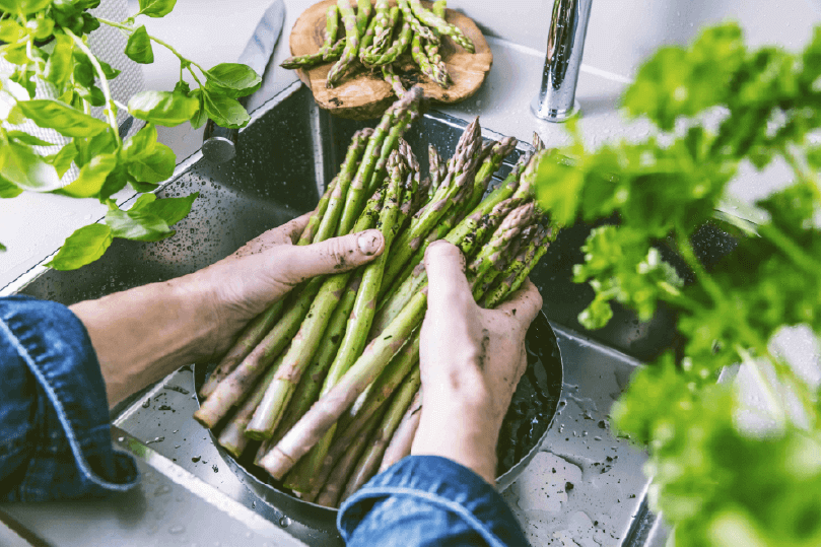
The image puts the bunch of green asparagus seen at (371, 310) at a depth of 35.4 cm.
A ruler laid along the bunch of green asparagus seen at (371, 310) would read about 21.5 cm.
